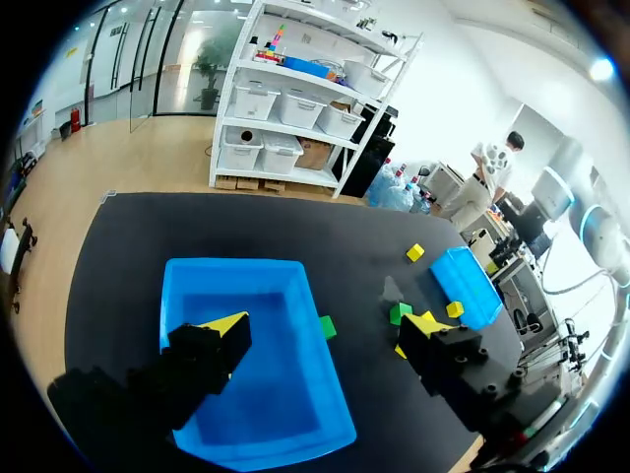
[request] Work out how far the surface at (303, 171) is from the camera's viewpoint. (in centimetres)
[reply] about 170.4 cm
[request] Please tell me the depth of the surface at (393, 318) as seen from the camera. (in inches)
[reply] about 13.3 in
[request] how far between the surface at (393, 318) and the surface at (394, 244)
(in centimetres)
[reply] about 21.8 cm
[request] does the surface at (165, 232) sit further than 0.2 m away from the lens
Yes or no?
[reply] yes
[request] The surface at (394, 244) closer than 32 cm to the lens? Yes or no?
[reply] no
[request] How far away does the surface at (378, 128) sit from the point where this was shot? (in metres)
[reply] about 1.584 m
